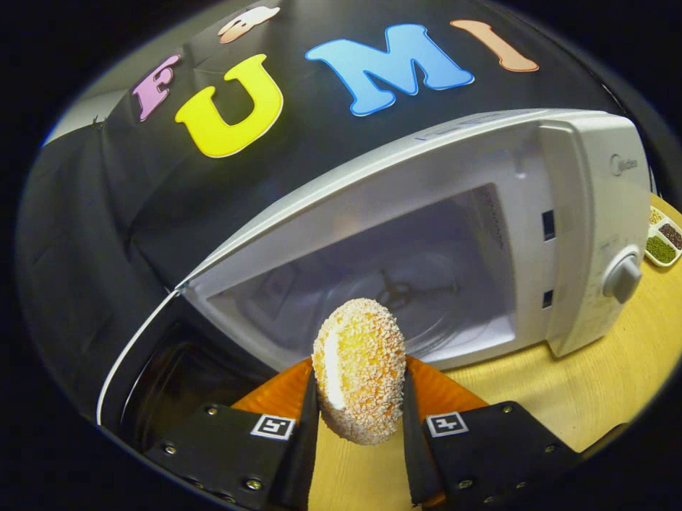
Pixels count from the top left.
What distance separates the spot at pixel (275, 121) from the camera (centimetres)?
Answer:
47.3 cm
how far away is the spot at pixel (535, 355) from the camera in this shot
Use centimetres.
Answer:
16.7 cm
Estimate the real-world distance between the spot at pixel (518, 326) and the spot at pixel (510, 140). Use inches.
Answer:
7.4 in
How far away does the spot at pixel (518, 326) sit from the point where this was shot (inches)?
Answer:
6.4 in
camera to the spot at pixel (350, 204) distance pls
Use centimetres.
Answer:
12.2 cm
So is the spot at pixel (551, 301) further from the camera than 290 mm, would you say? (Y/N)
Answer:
N
